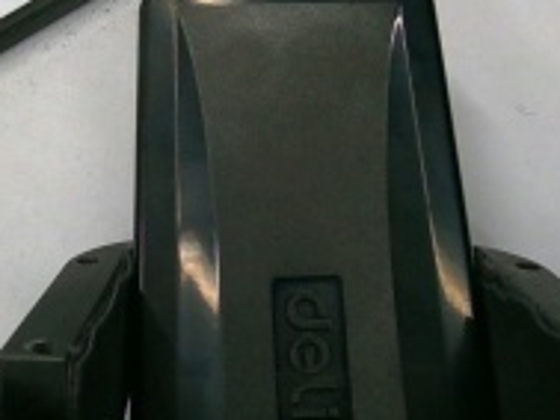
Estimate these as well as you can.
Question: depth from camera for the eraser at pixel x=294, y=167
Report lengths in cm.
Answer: 8.6 centimeters.

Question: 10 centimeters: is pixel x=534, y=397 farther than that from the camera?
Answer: No.

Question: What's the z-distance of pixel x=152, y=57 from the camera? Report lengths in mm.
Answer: 91 millimeters.

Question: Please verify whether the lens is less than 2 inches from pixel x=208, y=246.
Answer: No.

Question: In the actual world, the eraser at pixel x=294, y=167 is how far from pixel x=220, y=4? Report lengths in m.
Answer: 0.028 meters.

